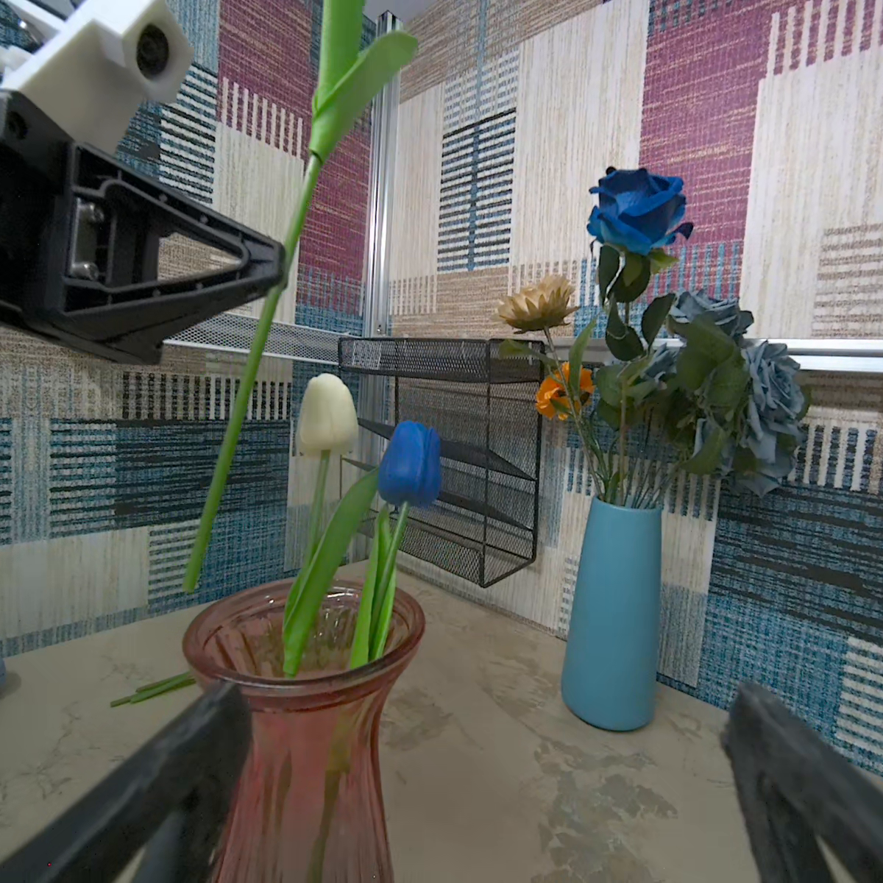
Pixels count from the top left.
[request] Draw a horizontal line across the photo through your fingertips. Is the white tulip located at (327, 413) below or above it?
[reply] Above
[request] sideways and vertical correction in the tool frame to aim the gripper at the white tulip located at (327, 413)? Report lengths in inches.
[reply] 3.3in left and 0.9in down
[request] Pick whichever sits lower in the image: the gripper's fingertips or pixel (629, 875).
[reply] Pixel (629, 875)
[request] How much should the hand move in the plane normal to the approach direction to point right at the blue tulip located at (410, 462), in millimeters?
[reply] 38mm left and 46mm down
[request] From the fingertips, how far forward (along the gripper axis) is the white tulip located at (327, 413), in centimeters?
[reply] About 18.5cm
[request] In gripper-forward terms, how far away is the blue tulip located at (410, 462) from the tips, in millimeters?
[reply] About 172mm
